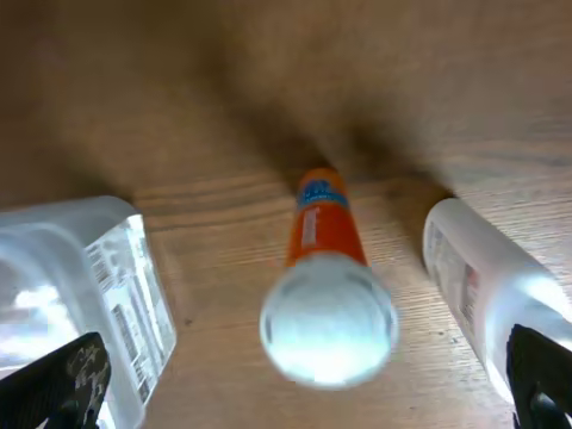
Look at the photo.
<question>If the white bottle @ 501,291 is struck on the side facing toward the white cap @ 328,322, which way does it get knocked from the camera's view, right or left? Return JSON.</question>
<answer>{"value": "right"}</answer>
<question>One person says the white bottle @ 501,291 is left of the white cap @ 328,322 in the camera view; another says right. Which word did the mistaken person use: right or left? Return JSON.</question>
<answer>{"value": "left"}</answer>
